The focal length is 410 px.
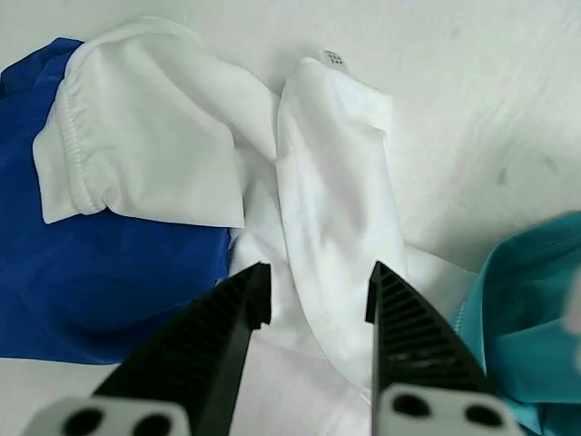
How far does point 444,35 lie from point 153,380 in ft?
0.829

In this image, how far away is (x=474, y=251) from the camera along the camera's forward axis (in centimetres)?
23.3

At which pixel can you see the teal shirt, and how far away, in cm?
(531,310), 21.8 cm

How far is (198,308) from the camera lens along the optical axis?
107 millimetres

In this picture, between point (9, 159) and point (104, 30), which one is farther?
point (104, 30)

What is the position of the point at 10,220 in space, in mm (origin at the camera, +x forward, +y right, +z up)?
(208, -141, -1)

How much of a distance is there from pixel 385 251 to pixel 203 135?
0.115 m

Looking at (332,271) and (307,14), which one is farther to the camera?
(307,14)

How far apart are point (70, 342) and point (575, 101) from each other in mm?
310

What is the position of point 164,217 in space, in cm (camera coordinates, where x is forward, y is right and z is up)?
(20.9, -6.4, 0.0)

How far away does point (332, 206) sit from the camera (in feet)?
0.711

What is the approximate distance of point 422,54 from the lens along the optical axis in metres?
0.252

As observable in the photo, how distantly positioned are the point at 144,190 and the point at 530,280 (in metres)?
0.210

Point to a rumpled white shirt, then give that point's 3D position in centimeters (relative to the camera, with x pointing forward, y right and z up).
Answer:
[318, 154], at (21.7, 1.5, 3.3)

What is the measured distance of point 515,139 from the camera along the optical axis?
0.239 meters

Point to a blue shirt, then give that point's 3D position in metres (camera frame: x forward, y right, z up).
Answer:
(92,273), at (0.210, -0.101, -0.029)

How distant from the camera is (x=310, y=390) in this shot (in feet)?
0.765

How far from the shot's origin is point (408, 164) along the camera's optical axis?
24.3 cm

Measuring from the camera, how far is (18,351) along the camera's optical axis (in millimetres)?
227
